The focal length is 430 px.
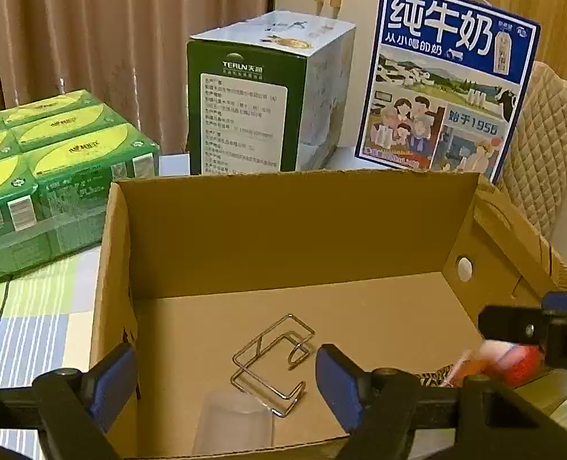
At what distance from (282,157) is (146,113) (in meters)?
1.045

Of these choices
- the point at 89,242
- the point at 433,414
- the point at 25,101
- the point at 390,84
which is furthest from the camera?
the point at 25,101

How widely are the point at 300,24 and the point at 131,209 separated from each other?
1.109 ft

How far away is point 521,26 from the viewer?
45.3 centimetres

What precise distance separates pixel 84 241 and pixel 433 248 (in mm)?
362

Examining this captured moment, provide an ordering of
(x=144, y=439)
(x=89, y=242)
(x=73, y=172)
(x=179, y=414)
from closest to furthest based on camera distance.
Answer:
(x=144, y=439) → (x=179, y=414) → (x=73, y=172) → (x=89, y=242)

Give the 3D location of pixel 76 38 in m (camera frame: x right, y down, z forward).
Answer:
(-0.623, -0.609, 1.112)

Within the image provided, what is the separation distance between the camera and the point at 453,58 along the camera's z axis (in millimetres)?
517

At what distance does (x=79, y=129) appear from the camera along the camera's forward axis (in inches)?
17.09

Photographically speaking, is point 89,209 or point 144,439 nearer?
point 144,439

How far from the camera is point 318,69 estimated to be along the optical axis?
414 mm

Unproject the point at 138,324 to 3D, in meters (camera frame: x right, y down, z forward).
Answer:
(-0.125, 0.082, 0.348)

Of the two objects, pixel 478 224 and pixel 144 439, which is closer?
pixel 144 439

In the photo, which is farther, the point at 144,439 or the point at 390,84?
the point at 390,84

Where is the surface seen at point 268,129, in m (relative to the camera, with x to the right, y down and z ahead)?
(-0.014, -0.100, 0.417)

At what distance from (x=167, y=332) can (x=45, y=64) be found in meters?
1.155

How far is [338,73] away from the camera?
0.518m

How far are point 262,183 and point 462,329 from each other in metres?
0.247

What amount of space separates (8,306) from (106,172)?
0.163 m

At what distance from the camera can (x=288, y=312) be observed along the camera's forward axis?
383 millimetres

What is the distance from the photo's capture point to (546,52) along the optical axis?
69.5cm

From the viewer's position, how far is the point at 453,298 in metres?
0.427

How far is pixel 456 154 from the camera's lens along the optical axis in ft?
1.938
